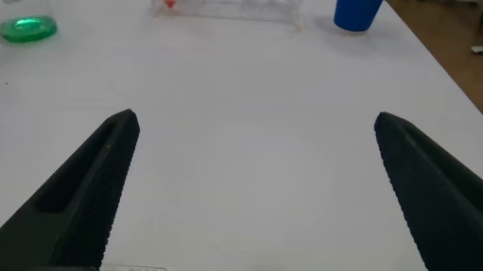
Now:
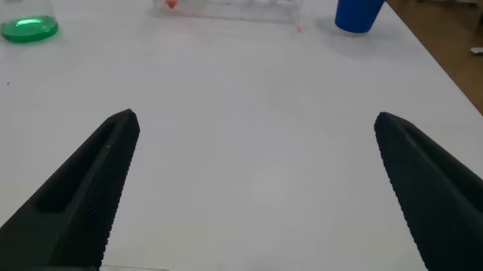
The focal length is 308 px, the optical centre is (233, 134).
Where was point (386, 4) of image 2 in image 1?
[385, 2]
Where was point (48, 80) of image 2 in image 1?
[47, 80]
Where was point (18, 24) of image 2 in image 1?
[17, 24]
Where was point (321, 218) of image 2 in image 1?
[319, 216]
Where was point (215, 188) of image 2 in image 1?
[213, 186]
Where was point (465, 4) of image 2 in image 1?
[465, 3]
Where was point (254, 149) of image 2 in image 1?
[252, 148]
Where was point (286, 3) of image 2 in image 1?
[285, 2]
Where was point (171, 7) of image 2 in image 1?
[170, 6]
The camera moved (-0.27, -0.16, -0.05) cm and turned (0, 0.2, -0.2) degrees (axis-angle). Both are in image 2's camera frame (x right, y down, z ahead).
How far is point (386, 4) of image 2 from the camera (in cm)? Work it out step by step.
Same point in image 1: (385, 2)
Lens distortion: small
With the camera's turn undone = (385, 2) rotated by (0, -0.2, 0.2) degrees = (384, 3)
Disparity in x = 384 - 386 = -2 px, too small to triangulate
Estimated depth ~ 59.2 cm
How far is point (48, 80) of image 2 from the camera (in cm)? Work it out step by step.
Same point in image 1: (47, 80)
Lens distortion: small
With the camera's turn undone = (47, 80) rotated by (0, -0.2, 0.2) degrees = (46, 79)
Disparity in x = 46 - 48 = -2 px, too small to triangulate
Estimated depth ~ 36.2 cm
